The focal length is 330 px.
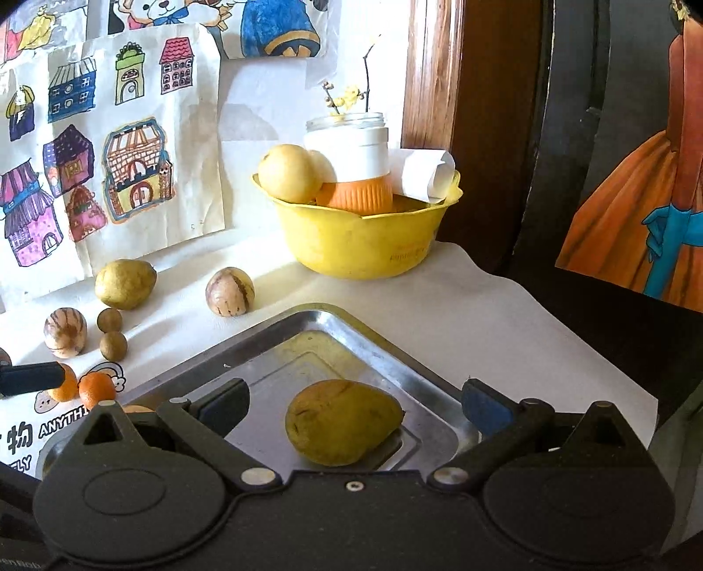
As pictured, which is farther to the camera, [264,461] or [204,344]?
[204,344]

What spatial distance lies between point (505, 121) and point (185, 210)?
17.48 inches

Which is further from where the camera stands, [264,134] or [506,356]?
[264,134]

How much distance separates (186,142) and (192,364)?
238 millimetres

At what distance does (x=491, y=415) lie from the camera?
9.9 centimetres

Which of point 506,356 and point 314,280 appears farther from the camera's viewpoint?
point 314,280

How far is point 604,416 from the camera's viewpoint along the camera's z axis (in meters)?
0.069

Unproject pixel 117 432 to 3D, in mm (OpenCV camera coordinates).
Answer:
(-60, 33, 63)

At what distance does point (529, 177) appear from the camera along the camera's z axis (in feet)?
1.570

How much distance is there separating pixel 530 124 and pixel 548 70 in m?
0.106

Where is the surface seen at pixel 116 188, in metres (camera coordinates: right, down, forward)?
(-0.253, -0.121, 0.265)

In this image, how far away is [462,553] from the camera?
3.7cm

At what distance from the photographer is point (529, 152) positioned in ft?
1.483

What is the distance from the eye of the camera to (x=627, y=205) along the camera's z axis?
17.16 inches

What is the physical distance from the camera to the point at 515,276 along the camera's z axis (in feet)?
1.965

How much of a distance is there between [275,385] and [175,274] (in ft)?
0.696

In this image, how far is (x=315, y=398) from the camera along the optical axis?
173 mm

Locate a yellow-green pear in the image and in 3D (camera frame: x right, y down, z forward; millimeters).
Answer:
(343, 422), at (-6, 63, 165)
